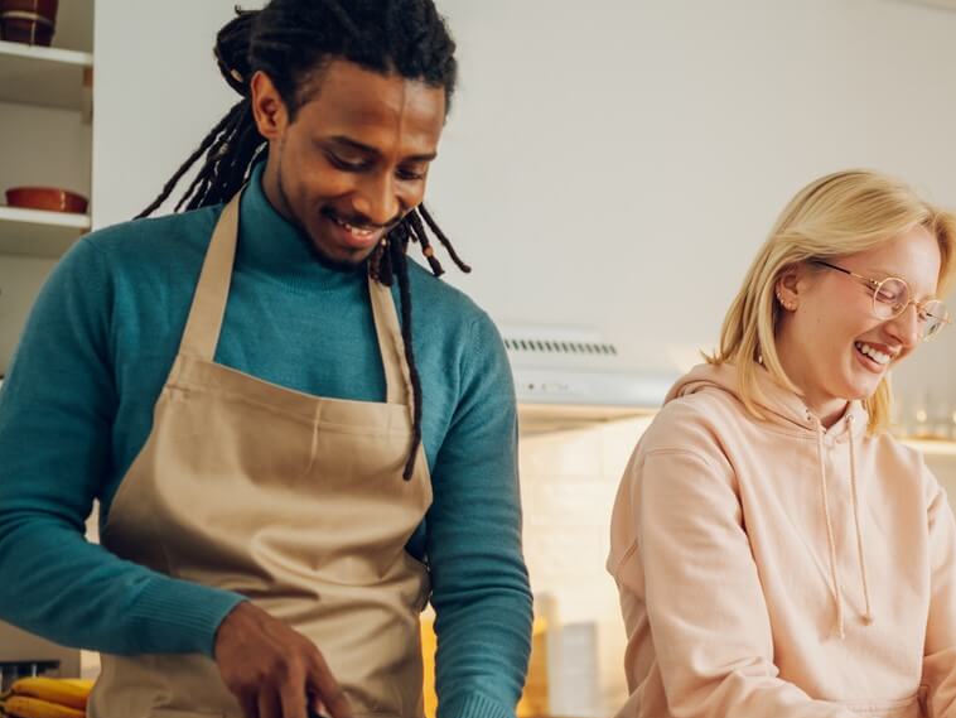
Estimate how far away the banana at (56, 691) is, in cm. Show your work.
Endpoints: (15, 681), (88, 698)
Actual span ≈ 14.0 cm
Span in pixels = √((88 - 15)² + (698 - 681)²) = 75 px
Focal length ≈ 1300 px
Distance = focal length × actual span / span in pixels = 1300 × 14.0 / 75 = 242.7 cm
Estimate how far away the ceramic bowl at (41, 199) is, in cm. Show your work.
Endpoints: (4, 194), (88, 203)
Actual span ≈ 17.4 cm
Span in pixels = √((88 - 4)² + (203 - 194)²) = 84 px
Distance = focal length × actual span / span in pixels = 1300 × 17.4 / 84 = 269.3 cm
